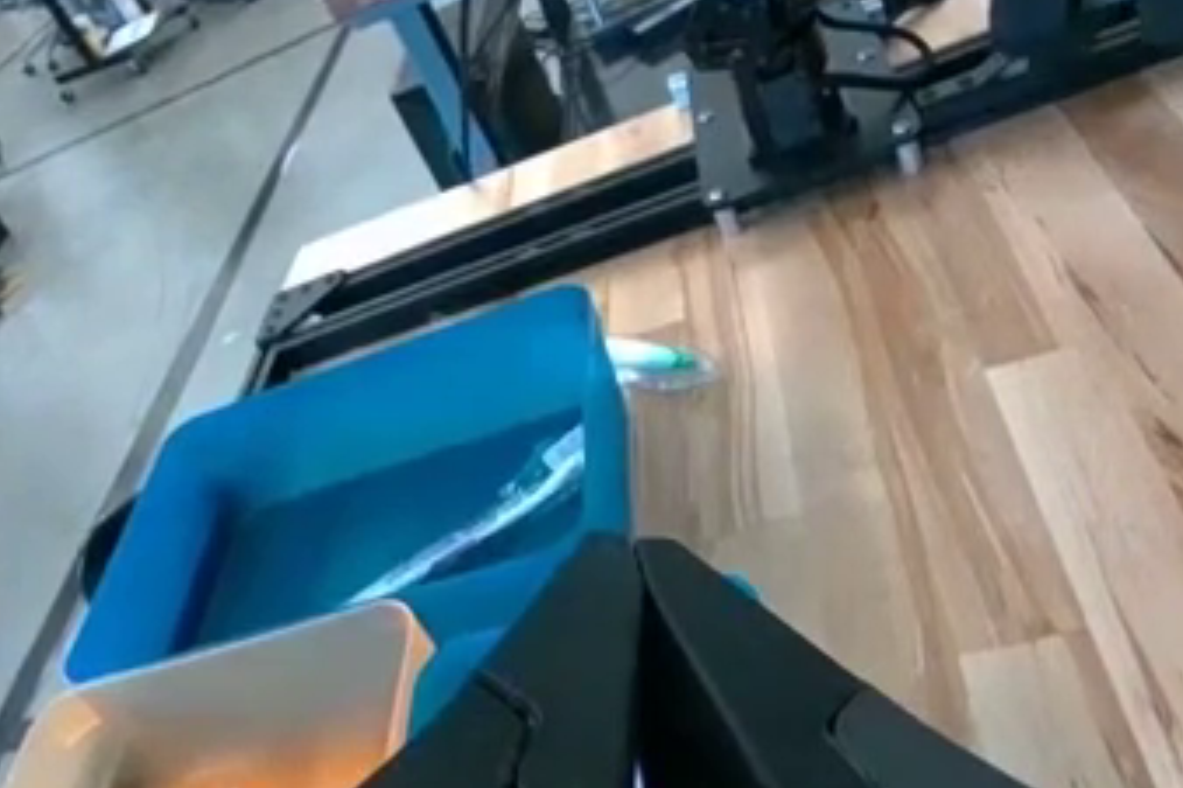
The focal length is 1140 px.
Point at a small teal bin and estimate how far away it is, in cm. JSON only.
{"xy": [341, 467], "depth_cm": 63.8}
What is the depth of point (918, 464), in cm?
46.8
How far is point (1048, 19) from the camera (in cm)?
50.0
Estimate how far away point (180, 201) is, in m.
3.994
